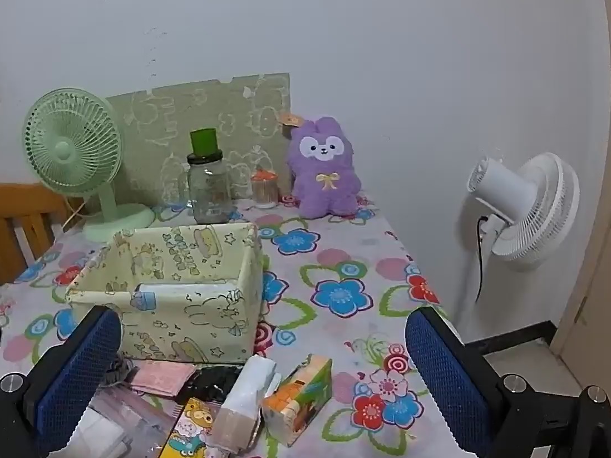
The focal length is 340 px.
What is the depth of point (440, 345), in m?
0.086
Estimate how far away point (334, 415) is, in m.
0.269
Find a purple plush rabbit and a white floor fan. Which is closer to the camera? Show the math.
Purple plush rabbit: pixel (319, 155), depth ≈ 67.3 cm
White floor fan: pixel (532, 203), depth ≈ 58.3 cm
Depths: 58.3 < 67.3
Answer: white floor fan
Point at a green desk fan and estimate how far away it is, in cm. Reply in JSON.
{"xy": [72, 140], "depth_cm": 54.1}
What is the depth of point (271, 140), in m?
0.772
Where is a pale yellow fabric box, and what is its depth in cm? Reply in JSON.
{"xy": [208, 268], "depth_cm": 45.8}
